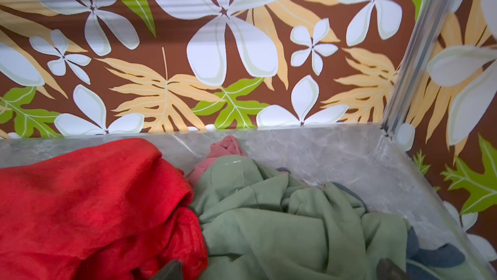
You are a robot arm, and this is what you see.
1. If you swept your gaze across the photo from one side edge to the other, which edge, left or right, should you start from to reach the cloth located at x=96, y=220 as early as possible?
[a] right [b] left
b
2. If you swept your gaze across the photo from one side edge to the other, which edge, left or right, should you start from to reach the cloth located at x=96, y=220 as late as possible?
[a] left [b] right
b
